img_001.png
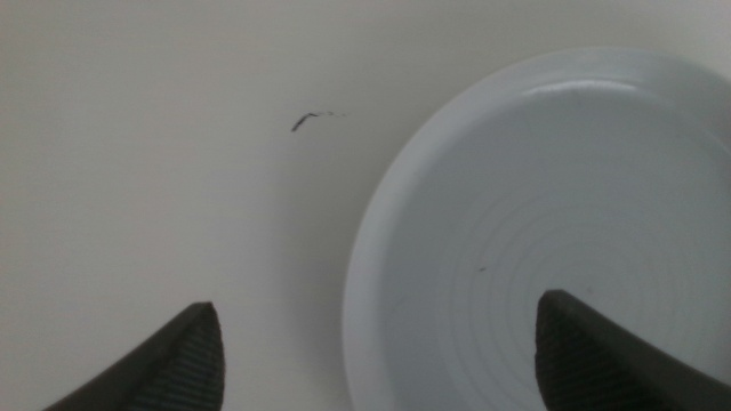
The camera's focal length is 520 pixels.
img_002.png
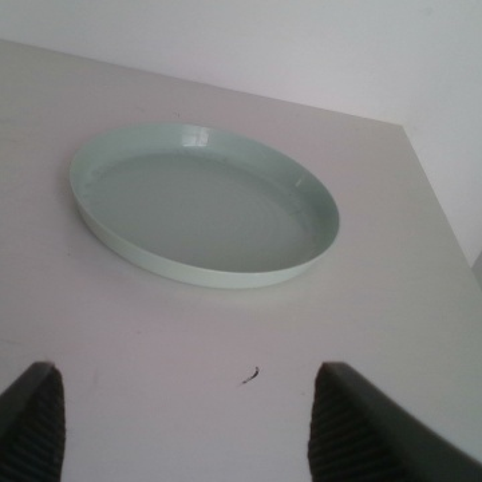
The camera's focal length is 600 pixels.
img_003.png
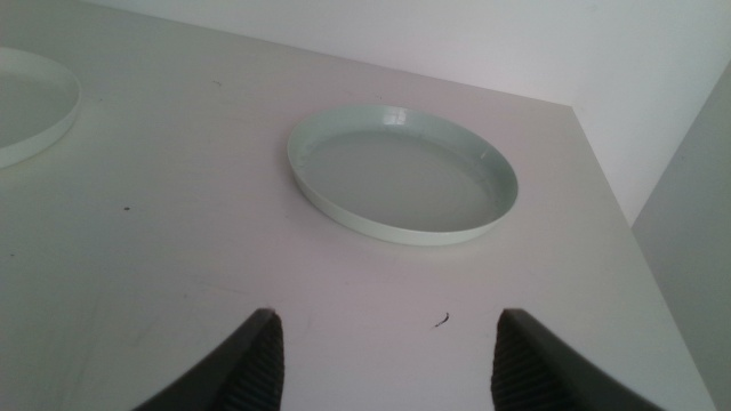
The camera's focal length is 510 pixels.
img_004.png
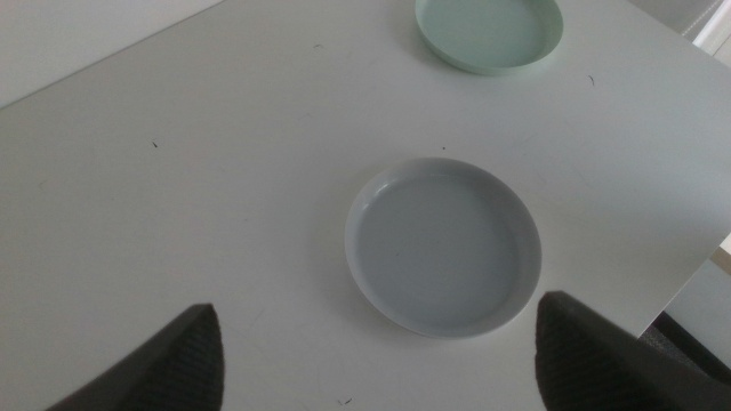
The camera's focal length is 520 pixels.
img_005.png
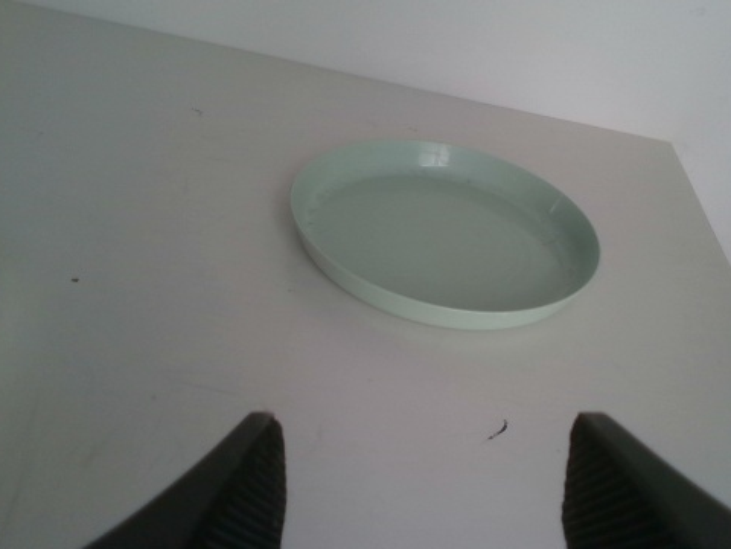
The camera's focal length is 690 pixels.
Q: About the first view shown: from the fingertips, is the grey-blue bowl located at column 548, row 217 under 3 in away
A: no
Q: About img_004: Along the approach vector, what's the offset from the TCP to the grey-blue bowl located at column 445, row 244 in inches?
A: 14.0 in in the pointing direction.
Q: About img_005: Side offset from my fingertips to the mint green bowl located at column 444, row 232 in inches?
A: That's 1.0 in to the right.
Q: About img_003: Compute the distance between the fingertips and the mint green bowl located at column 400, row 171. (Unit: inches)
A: roughly 12.5 in
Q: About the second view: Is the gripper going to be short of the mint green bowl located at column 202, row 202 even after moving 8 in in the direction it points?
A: yes
